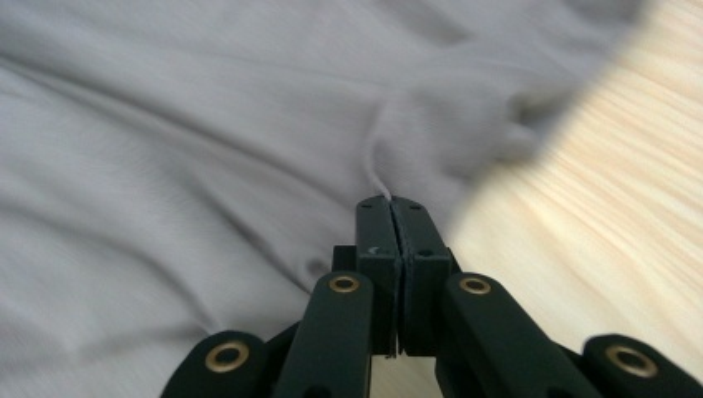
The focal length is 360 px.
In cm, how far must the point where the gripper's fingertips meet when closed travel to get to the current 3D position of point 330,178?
2.0

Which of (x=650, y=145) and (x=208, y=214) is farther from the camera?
(x=650, y=145)

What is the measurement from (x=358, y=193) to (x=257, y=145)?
1.39 inches

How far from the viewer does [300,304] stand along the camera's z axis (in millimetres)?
91

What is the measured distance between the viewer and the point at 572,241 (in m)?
0.121

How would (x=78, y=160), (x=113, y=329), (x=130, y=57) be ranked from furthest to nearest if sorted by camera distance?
(x=130, y=57), (x=78, y=160), (x=113, y=329)

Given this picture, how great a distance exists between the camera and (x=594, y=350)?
0.055 m

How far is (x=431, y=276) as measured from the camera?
7.3cm

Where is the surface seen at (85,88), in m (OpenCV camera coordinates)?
(-0.092, -0.038, 0.124)

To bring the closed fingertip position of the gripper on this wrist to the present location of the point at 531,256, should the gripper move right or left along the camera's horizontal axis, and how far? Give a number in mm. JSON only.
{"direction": "right", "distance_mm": 51}

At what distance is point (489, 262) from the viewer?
0.383 feet

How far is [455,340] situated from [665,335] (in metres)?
0.089

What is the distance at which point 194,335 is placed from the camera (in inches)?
3.39

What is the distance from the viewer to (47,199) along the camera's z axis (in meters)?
0.097

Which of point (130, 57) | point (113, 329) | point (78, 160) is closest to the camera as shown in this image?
point (113, 329)

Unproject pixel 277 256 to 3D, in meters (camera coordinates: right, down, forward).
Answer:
(-0.019, 0.015, 0.096)

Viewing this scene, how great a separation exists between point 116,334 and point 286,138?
6.9 centimetres

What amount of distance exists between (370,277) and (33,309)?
0.272 ft

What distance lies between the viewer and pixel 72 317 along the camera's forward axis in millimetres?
87

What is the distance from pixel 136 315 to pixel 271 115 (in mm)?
69

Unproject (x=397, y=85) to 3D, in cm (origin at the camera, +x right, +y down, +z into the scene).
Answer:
(1.6, -3.9, 12.4)

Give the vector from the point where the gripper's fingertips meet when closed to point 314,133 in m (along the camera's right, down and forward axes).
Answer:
(-0.021, -0.027, 0.003)

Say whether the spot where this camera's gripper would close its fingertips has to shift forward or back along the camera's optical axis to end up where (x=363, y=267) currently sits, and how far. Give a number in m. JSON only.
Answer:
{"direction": "back", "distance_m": 0.038}

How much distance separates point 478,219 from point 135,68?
0.130 meters

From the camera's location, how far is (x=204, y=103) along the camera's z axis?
0.119 m

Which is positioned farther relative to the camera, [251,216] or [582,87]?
[582,87]

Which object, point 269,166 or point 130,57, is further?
point 130,57
